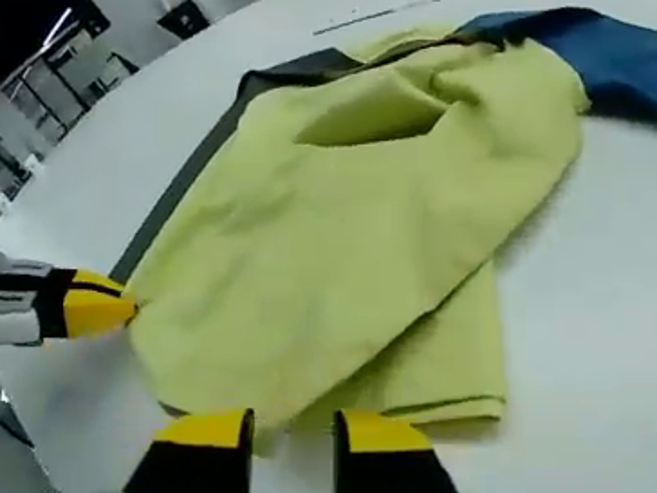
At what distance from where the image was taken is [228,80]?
0.495m

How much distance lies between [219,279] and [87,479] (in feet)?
0.524

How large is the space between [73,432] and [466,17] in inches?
19.09

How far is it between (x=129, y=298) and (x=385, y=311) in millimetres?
172

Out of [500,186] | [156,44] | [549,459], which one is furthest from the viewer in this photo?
[156,44]

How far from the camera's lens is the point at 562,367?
4.33 inches

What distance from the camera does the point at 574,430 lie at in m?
0.095

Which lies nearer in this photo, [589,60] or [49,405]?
[589,60]

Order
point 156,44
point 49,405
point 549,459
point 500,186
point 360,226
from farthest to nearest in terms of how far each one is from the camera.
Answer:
point 156,44 > point 49,405 > point 360,226 > point 500,186 > point 549,459

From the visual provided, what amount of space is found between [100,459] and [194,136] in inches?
13.94

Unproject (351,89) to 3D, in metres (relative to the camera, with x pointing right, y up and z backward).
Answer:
(0.017, 0.106, -0.243)

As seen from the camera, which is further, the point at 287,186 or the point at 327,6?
the point at 327,6

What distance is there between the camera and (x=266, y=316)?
0.611 ft

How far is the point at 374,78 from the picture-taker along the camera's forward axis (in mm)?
227

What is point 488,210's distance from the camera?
16.1 cm

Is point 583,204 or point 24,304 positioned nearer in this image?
point 583,204

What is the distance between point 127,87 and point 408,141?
1.284 meters

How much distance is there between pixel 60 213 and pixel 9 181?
19.183 ft

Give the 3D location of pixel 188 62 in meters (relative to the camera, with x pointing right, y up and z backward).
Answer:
(-0.322, 0.437, -0.778)

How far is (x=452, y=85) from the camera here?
21.5 centimetres

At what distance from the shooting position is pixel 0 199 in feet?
3.630

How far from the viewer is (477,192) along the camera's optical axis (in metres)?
0.171

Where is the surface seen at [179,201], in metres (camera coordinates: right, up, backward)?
(-0.132, 0.040, -0.319)
